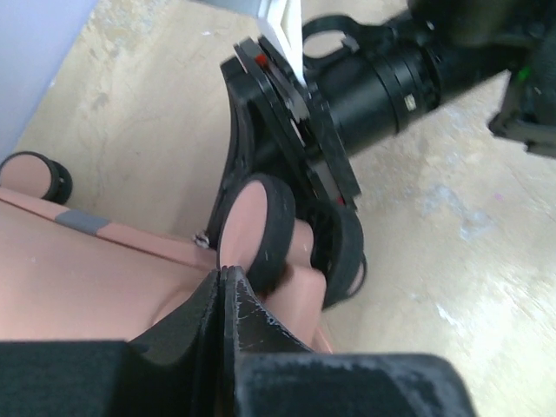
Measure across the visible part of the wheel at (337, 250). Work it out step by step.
True size ≈ 4.7 cm
Opposite edges: (325, 202), (350, 297)
Size in pixels = √((350 − 325)² + (297 − 202)²) = 98 px
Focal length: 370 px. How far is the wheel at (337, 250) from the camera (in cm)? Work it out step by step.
Distance from the camera = focal length × true size / size in pixels = 370 × 4.7 / 98 = 17.7 cm
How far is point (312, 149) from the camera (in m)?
0.185
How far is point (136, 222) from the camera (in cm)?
37.0
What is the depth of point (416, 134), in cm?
33.2
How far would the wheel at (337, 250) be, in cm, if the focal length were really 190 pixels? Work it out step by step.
Distance from the camera = focal length × true size / size in pixels = 190 × 4.7 / 98 = 9.1 cm
